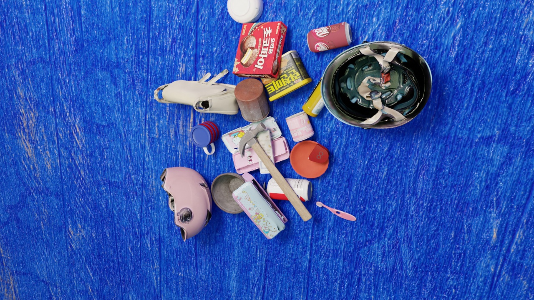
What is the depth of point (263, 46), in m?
1.08
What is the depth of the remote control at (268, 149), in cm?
119.2
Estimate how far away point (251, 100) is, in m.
1.11
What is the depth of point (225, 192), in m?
1.27
